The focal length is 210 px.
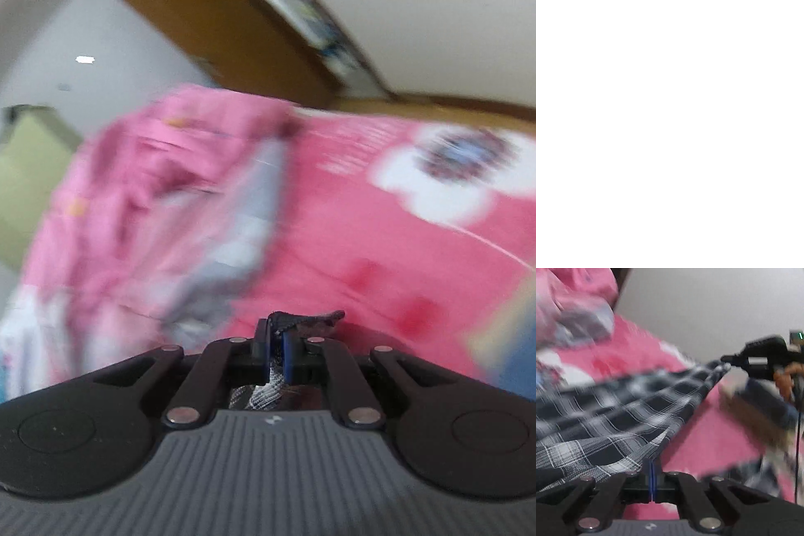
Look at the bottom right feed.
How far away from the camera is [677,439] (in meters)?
0.311

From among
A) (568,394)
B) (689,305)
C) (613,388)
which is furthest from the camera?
(689,305)

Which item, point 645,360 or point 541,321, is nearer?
point 541,321

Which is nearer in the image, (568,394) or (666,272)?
(568,394)

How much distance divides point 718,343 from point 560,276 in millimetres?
1086

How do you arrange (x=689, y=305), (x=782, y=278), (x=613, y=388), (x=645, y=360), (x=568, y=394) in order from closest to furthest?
1. (x=568, y=394)
2. (x=613, y=388)
3. (x=645, y=360)
4. (x=782, y=278)
5. (x=689, y=305)

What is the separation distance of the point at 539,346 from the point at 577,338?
0.348 ft

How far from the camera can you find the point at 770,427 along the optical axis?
0.448 metres

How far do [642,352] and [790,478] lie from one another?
0.503 meters

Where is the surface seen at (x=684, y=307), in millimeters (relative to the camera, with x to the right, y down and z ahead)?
(121, -718, 1439)

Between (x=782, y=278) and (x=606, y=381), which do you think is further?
(x=782, y=278)

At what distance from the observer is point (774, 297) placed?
1100 millimetres

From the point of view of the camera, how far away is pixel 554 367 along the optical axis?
12.93 inches

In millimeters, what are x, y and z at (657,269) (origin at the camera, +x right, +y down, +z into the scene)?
(-72, -1127, 1470)

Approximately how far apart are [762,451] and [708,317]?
1.198m

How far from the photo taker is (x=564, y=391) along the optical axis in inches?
11.10

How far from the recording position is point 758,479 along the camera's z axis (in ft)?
0.852

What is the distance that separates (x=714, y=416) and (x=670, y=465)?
0.210 m

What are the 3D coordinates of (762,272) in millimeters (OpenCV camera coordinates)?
(645, -882, 1086)

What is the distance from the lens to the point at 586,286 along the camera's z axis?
0.668 metres

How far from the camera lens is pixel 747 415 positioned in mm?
482

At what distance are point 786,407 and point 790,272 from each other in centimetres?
119.2

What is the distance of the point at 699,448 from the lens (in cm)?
31.6
